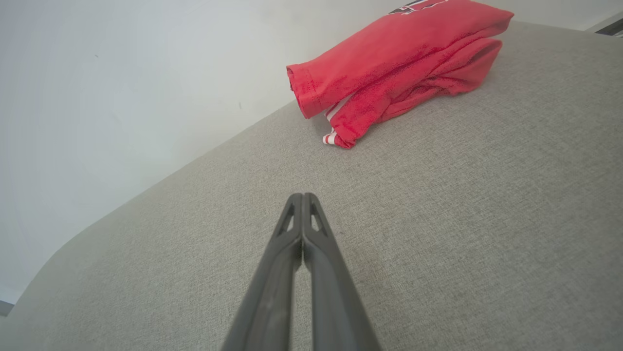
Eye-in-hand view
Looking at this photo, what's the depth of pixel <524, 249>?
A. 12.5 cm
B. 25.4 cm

A

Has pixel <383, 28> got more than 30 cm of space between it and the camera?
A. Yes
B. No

B

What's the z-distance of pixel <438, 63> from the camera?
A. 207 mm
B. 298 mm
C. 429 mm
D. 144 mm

A

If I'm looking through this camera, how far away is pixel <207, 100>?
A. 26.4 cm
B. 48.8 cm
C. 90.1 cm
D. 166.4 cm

B

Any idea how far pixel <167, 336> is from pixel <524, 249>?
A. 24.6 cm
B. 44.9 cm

A

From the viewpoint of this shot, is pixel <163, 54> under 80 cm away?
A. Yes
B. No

A

